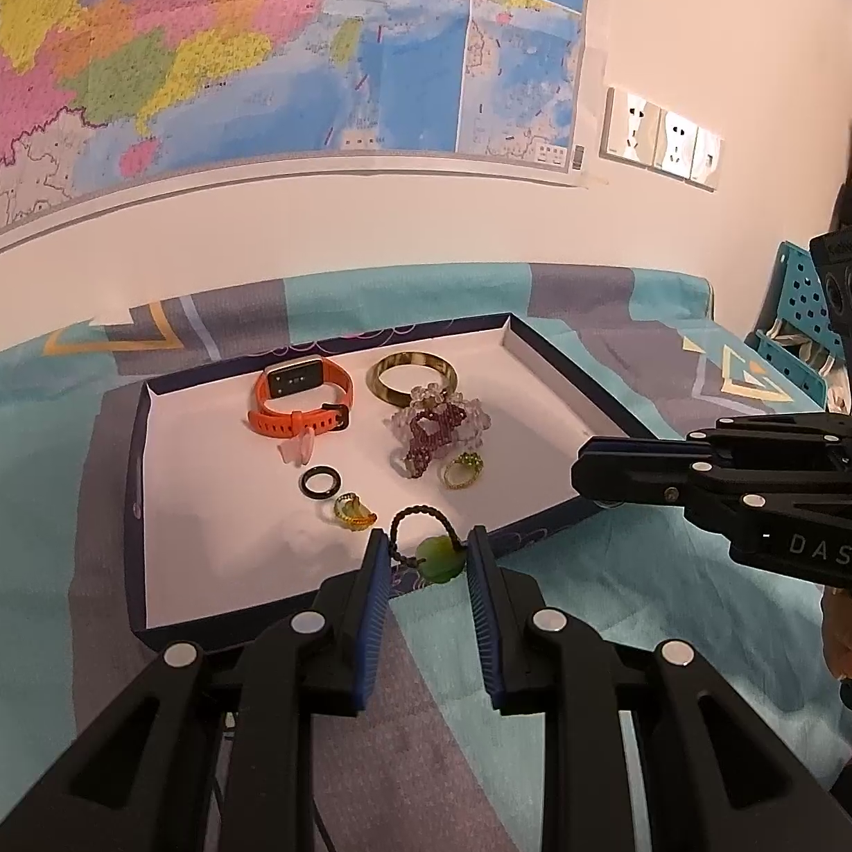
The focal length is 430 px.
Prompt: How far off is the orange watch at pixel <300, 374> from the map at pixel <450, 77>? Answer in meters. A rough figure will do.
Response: 0.29 m.

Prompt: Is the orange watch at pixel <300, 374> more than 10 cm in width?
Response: No.

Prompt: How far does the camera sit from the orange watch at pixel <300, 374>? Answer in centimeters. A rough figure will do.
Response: 28 cm.

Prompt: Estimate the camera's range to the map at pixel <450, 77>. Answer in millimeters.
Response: 277 mm.

